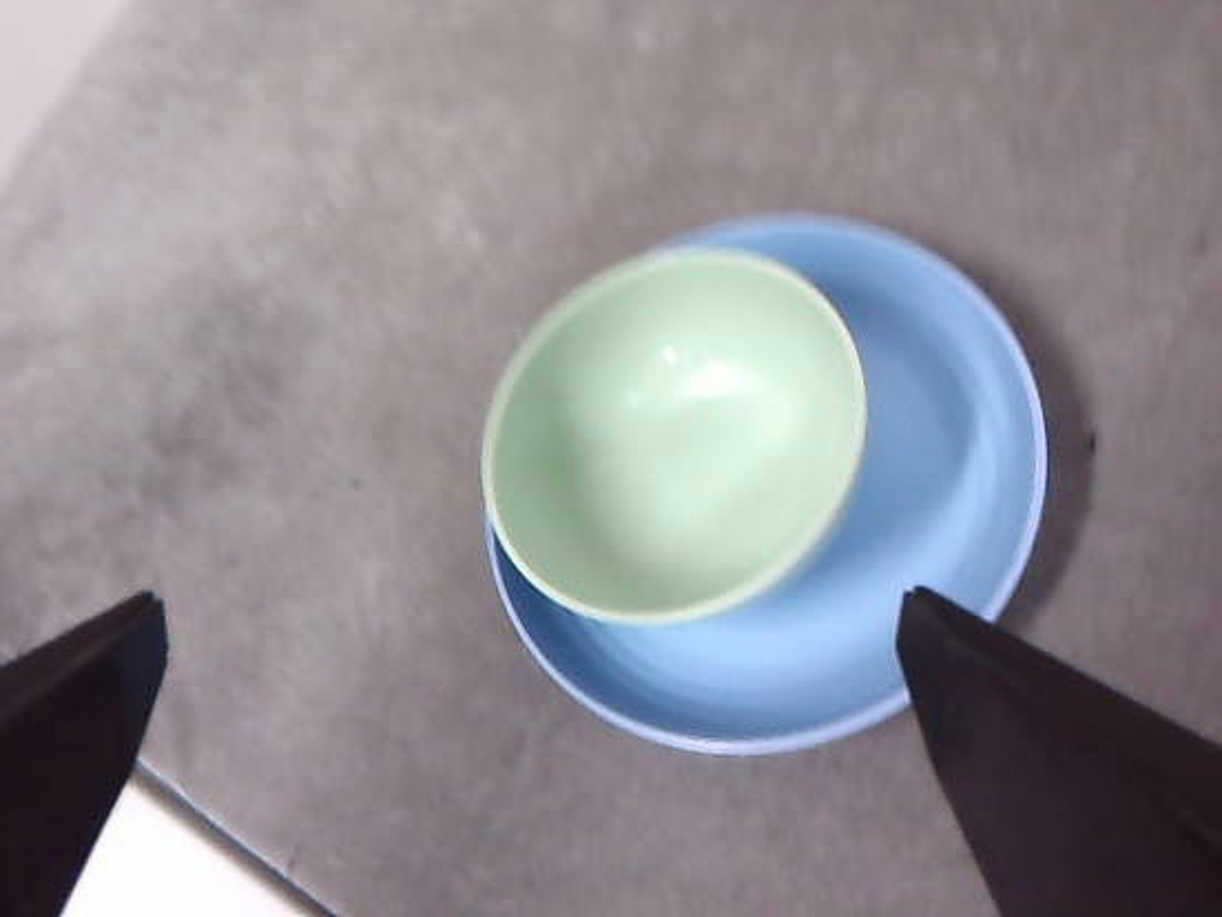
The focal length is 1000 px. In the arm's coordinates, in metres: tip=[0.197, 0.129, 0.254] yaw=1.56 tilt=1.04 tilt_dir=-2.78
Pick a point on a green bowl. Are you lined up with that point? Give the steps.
Green bowl: pixel (678, 424)
Spot straight below the gripper: (944, 857)
Gap right in the image ≈ -0.064 m
Gap up in the image ≈ 0.155 m
Image right, in the arm's axes = (cos(yaw), sin(yaw)) = (cos(1.56), sin(1.56)) = (0.011, 1.000)
Image up, in the arm's axes = (-sin(yaw), cos(yaw)) = (-1.000, 0.011)
Move = gap right · image right + gap up · image up = -0.064 · (0.011, 1.000) + 0.155 · (-1.000, 0.011) = (-0.156, -0.062) m
Goal = tip + move = (0.197, 0.129) + (-0.156, -0.062) = (0.041, 0.067) m
Distance to move = √((-0.156)² + (-0.062)²) = 0.168 m
Lined up (within 0.02 m)? 0.168 ≥ 0.02, so no
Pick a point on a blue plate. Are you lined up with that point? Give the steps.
Blue plate: pixel (791, 672)
Spot straight below the gripper: (944, 857)
Gap right in the image ≈ -0.035 m
Gap up in the image ≈ 0.057 m
Image right, in the arm's axes = (cos(yaw), sin(yaw)) = (cos(1.56), sin(1.56)) = (0.011, 1.000)
Image up, in the arm's axes = (-sin(yaw), cos(yaw)) = (-1.000, 0.011)
Move = gap right · image right + gap up · image up = -0.035 · (0.011, 1.000) + 0.057 · (-1.000, 0.011) = (-0.057, -0.034) m
Goal = tip + move = (0.197, 0.129) + (-0.057, -0.034) = (0.140, 0.095) m
Distance to move = √((-0.057)² + (-0.034)²) = 0.066 m
Lined up (within 0.02 m)? 0.066 ≥ 0.02, so no
